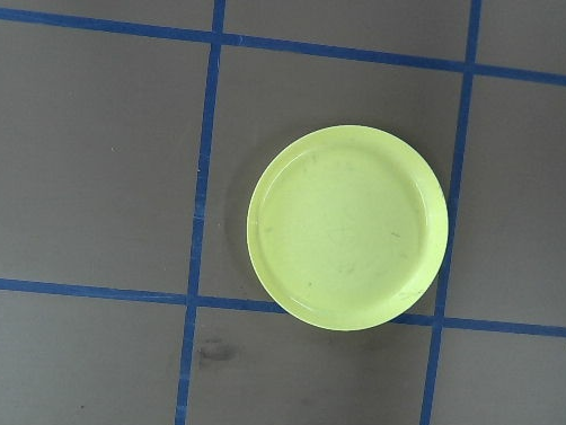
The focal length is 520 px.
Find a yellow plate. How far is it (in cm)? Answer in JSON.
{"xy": [346, 227], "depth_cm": 48.3}
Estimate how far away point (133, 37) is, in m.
0.461
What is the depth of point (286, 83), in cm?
47.1
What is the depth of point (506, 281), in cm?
50.0
